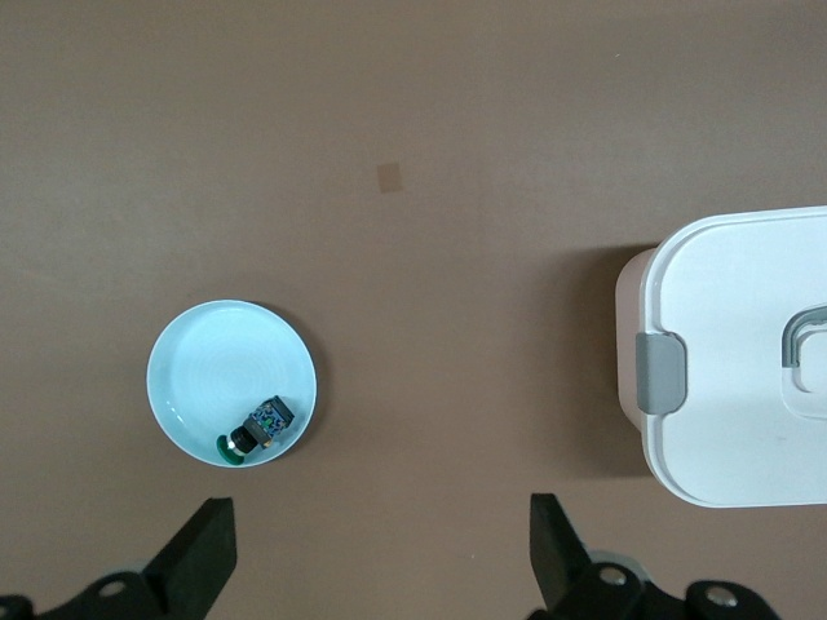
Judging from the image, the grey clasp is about seven centimetres long.
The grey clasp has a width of four centimetres.
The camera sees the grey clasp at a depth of thirty-nine centimetres.
